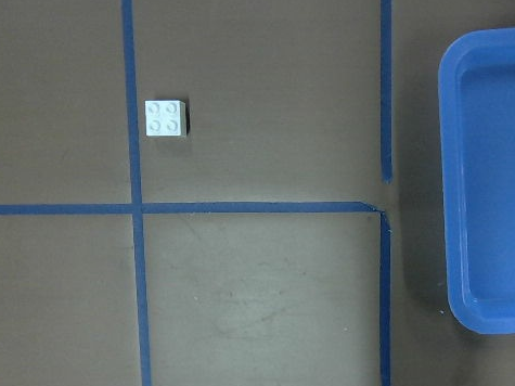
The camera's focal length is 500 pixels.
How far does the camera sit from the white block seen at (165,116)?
Roughly 46.8 centimeters.
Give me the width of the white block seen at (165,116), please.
3.6 centimeters or so.
